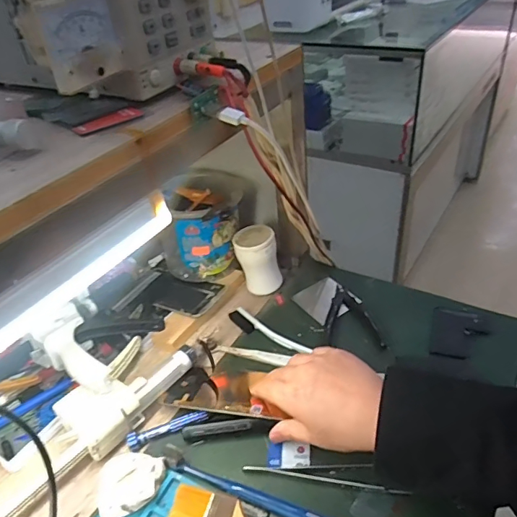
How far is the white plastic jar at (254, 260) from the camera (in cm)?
61.5
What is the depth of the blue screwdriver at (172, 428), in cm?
46.7
